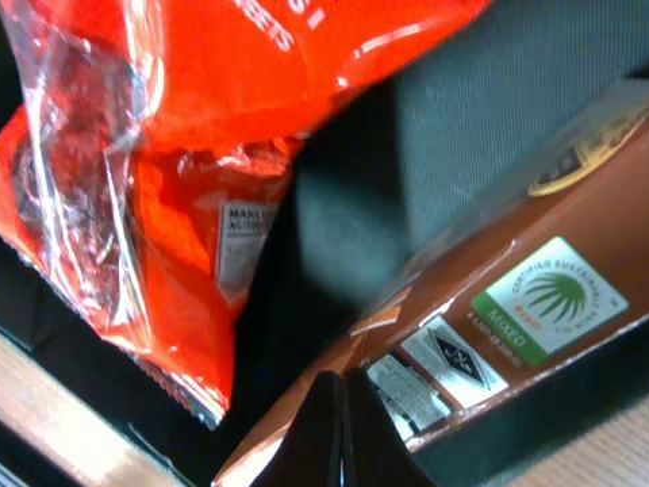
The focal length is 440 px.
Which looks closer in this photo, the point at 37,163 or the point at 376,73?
the point at 376,73

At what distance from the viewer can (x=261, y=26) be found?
0.255ft

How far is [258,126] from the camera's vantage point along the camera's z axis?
0.093m

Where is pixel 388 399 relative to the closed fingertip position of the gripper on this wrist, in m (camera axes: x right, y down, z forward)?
(0.013, 0.002, 0.006)

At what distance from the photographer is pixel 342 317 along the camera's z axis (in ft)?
0.607

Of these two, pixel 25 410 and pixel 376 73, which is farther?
pixel 25 410

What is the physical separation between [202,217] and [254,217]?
1.7 centimetres

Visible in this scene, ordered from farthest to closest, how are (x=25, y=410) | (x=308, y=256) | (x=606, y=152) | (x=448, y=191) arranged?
(x=25, y=410), (x=308, y=256), (x=448, y=191), (x=606, y=152)

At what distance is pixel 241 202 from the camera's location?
12.5cm

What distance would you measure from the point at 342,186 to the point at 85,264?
8.9cm

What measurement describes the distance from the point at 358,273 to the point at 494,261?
96 millimetres

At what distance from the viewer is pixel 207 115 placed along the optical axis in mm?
87

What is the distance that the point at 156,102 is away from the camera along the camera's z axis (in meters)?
0.085

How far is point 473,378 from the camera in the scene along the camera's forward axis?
8.9cm

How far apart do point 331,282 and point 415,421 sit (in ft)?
0.285

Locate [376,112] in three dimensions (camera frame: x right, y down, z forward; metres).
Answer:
(0.018, -0.044, 0.148)

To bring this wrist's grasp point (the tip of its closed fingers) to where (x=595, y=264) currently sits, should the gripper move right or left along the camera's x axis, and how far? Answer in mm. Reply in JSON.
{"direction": "right", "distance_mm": 43}

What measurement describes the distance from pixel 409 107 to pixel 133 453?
28.9cm

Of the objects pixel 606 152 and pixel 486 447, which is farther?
pixel 486 447

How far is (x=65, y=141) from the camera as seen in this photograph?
0.320 ft

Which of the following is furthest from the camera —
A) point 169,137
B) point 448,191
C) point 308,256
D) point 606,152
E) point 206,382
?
point 308,256

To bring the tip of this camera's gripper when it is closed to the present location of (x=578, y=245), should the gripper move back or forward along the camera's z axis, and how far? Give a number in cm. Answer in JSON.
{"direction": "back", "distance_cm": 2.3}

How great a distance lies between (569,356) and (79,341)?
5.56 inches

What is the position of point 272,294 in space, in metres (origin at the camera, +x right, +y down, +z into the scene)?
(-0.023, 0.022, 0.194)

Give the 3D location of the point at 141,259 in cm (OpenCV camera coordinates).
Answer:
(-4.5, 0.4, 11.0)

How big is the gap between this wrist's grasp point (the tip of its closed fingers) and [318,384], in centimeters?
1.4

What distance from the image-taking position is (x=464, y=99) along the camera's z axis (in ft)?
0.448
